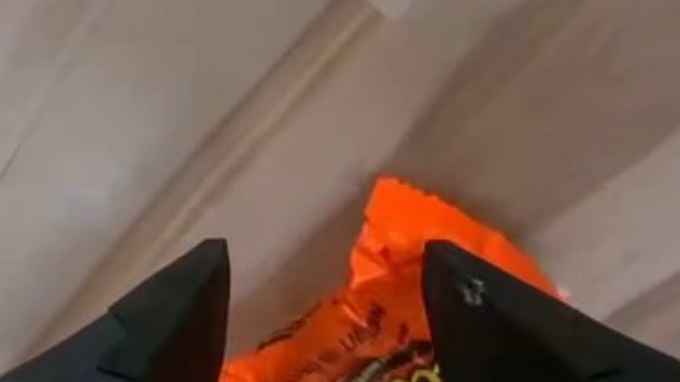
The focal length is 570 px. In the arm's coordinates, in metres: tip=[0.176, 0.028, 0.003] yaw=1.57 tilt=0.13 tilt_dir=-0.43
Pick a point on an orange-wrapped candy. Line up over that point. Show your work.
Orange-wrapped candy: pixel (340, 375)
Going straight down, the gripper lands at: (331, 221)
Offset right in the picture ≈ 0.003 m
Offset up in the picture ≈ -0.029 m
Picture right, in the arm's axes = (cos(yaw), sin(yaw)) = (cos(1.57), sin(1.57)) = (0.001, 1.000)
Picture up, in the arm's axes = (-sin(yaw), cos(yaw)) = (-1.000, 0.001)
Move = offset right × picture right + offset up × picture up = 0.003 × (0.001, 1.000) + (-0.029) × (-1.000, 0.001) = (0.029, 0.003) m
Target = tip + move = (0.176, 0.028) + (0.029, 0.003) = (0.205, 0.031) m
Distance to move = √(0.029² + 0.003²) = 0.029 m
Lined up before moving (within 0.02 m)? 0.029 ≥ 0.02, so no
